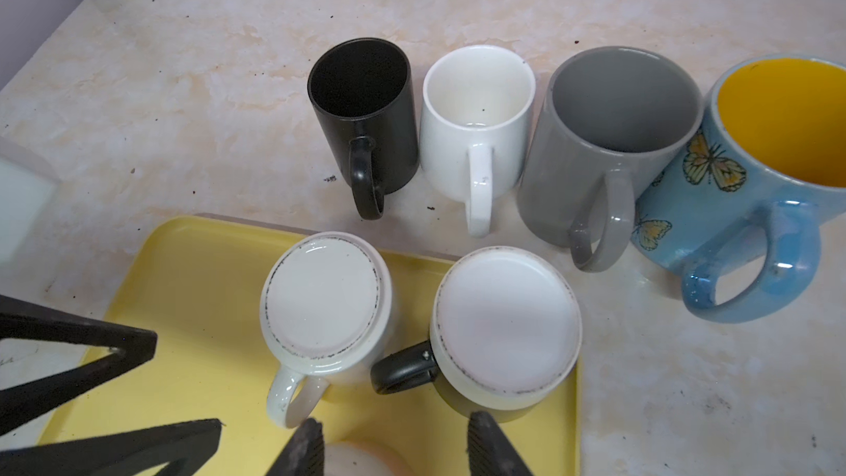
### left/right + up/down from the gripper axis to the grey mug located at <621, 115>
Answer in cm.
To center the grey mug located at <621, 115> on the tool axis, the gripper moves 16.0 centimeters to the right and 4.7 centimeters up.

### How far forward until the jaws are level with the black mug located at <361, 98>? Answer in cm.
To be level with the black mug located at <361, 98>, the gripper must still advance 27.0 centimeters.

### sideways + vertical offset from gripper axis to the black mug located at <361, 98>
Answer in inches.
To line the gripper up with the black mug located at <361, 98> in its own frame, it should move 1.0 inches to the left and 1.9 inches up.

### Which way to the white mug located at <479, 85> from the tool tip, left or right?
To line up with the white mug located at <479, 85>, the gripper must shift right.

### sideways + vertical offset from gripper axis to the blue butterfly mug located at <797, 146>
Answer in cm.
The in-plane displacement from the gripper axis to the blue butterfly mug located at <797, 146> amounts to 25.3 centimeters to the right and 3.5 centimeters up.

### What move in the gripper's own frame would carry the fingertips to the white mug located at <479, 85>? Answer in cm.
Measured from the fingertips in the end effector's frame, the white mug located at <479, 85> lies 7.6 centimeters to the right, 5.9 centimeters up and 25.4 centimeters forward.

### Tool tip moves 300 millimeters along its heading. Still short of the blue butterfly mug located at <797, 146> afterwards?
no

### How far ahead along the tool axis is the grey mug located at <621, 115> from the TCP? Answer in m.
Along the tool axis, the grey mug located at <621, 115> sits beyond the tool tip by 0.185 meters.

